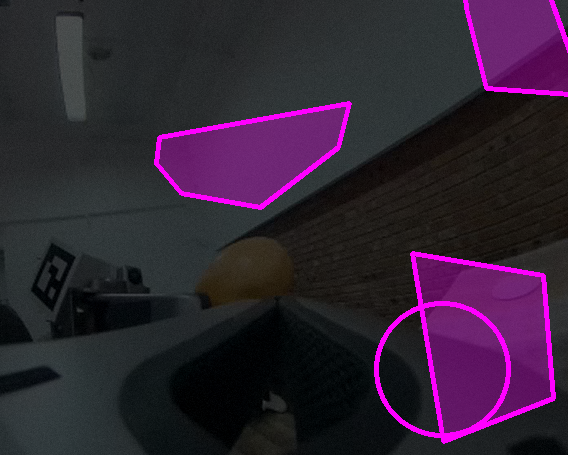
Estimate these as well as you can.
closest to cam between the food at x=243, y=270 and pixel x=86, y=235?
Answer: food at x=243, y=270
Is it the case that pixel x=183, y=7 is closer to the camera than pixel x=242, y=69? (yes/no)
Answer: yes
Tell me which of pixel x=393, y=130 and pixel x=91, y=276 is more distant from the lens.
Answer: pixel x=393, y=130
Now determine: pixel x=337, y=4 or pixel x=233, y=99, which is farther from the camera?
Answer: pixel x=233, y=99
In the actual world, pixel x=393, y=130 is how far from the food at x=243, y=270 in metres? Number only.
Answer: 1.22
